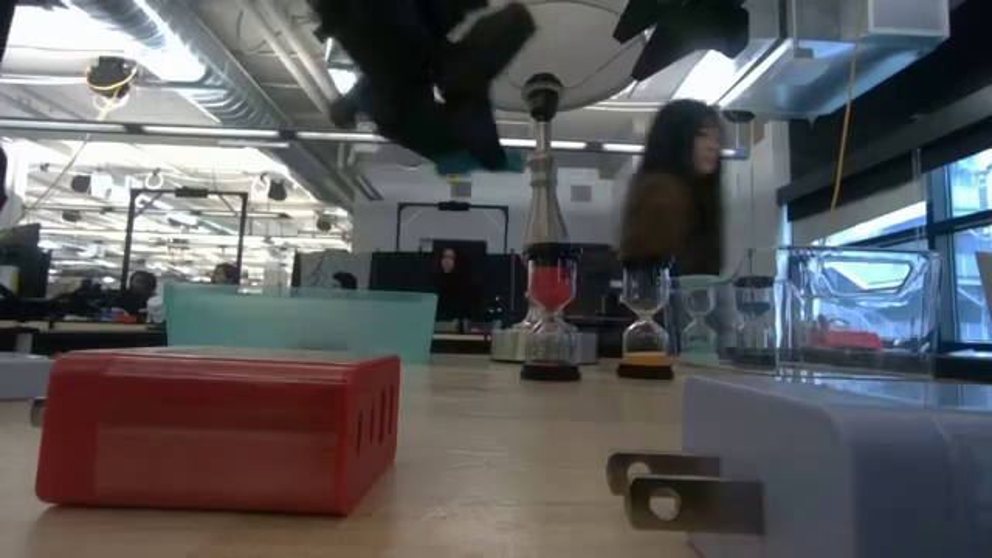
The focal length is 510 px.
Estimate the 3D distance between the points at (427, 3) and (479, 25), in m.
0.072
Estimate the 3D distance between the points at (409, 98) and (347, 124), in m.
0.052
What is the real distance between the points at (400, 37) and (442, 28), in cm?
3.3
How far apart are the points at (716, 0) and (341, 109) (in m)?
0.314
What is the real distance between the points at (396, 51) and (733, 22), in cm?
30.5
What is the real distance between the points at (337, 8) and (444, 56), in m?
0.073
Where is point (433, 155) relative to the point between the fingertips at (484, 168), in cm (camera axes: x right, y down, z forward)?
-3.9, -0.7, -1.0
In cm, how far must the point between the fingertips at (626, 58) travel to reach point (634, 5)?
4.7
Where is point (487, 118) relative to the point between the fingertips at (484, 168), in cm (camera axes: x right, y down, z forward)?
0.3, -2.6, -4.0
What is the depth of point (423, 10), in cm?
32.5
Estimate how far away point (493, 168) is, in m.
0.375
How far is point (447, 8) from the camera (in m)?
0.326
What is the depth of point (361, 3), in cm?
29.2
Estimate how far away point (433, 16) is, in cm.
32.8
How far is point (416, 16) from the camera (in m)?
0.312
